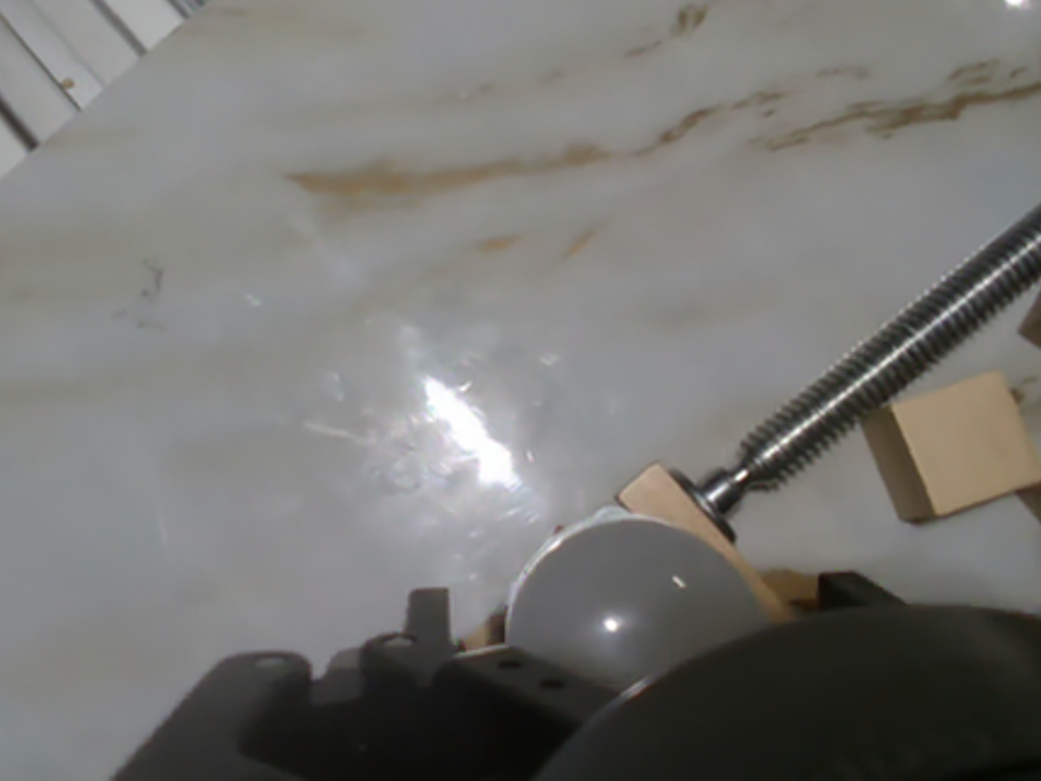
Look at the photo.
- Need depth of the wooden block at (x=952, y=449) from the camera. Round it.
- 28 centimetres
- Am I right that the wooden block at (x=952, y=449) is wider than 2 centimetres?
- Yes
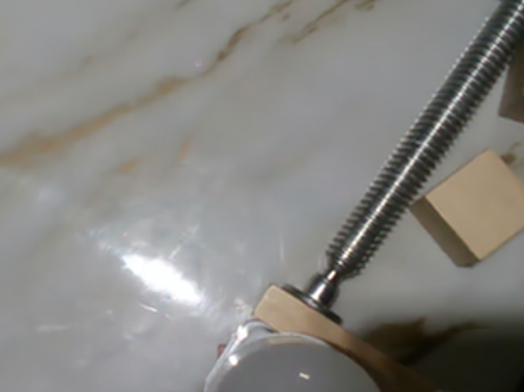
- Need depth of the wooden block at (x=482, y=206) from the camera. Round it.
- 28 centimetres
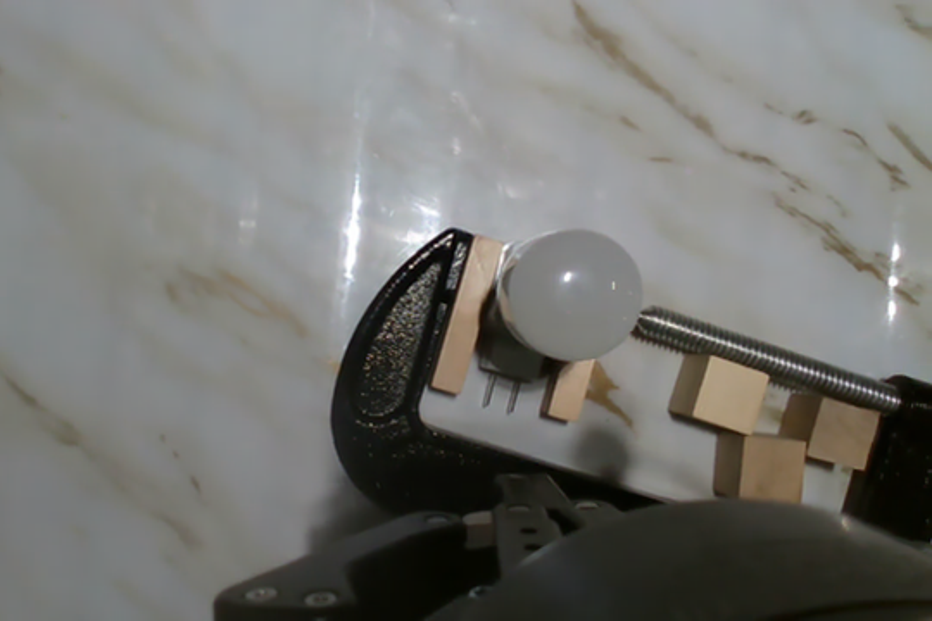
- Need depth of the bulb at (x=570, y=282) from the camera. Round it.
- 28 centimetres
